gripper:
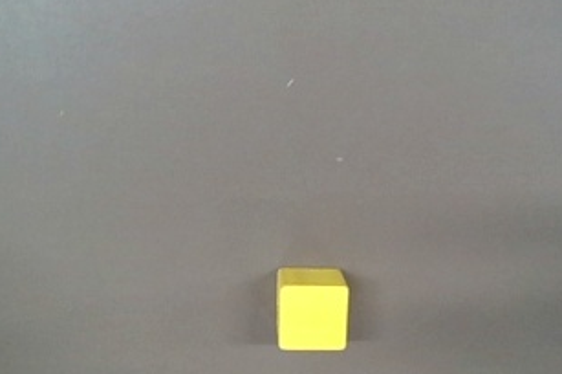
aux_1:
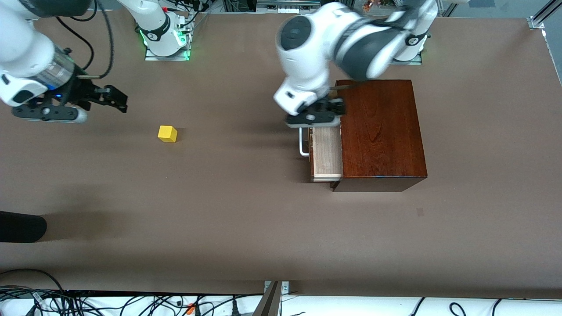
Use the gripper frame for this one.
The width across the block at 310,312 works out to five centimetres.
